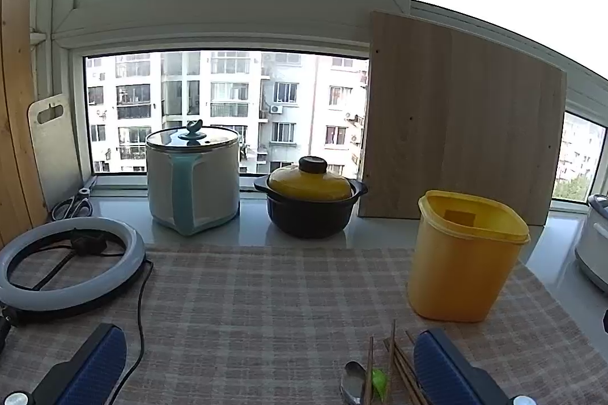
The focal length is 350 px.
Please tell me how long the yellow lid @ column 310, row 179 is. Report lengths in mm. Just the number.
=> 133
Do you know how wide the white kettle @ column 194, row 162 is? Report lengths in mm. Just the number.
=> 158
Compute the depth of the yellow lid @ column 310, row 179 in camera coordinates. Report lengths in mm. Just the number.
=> 576
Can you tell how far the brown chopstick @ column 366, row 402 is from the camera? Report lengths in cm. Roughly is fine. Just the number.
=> 29
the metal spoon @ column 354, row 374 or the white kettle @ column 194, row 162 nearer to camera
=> metal spoon
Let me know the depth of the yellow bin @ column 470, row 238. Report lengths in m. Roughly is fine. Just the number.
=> 0.34
